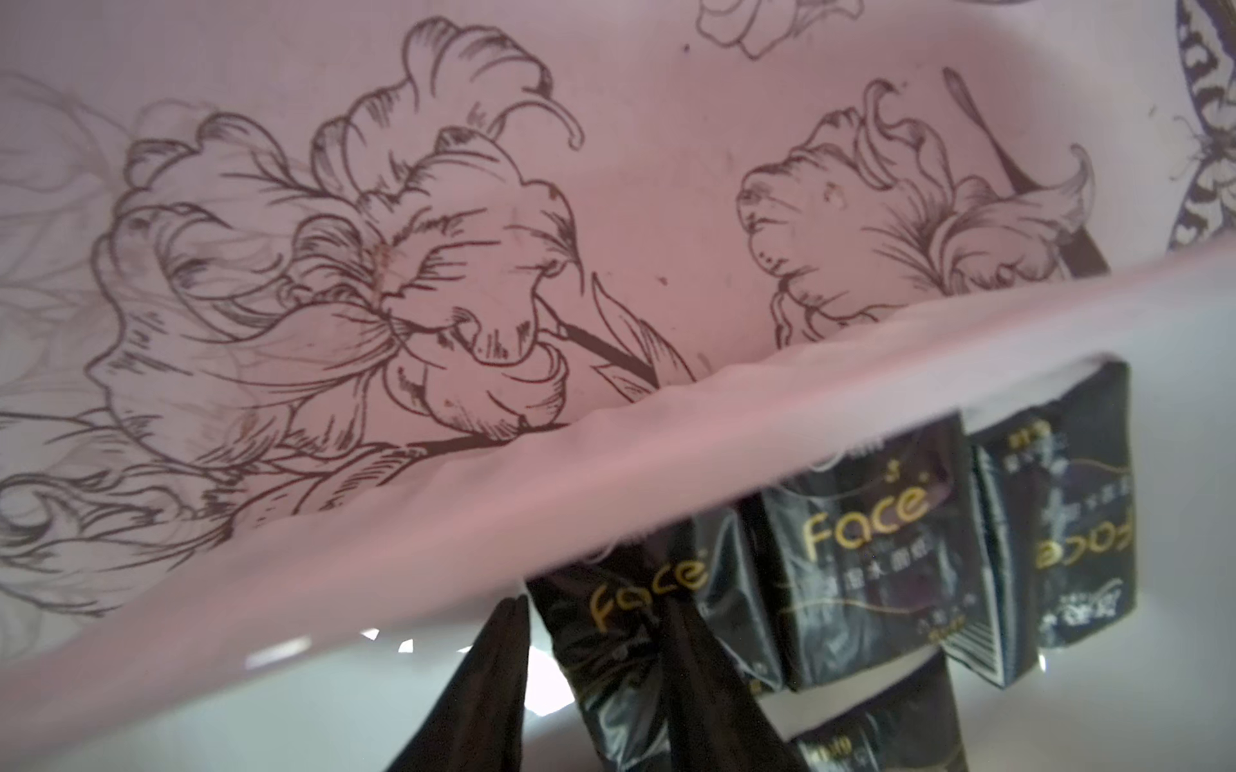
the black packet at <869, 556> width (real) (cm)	5
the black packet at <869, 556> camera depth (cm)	9
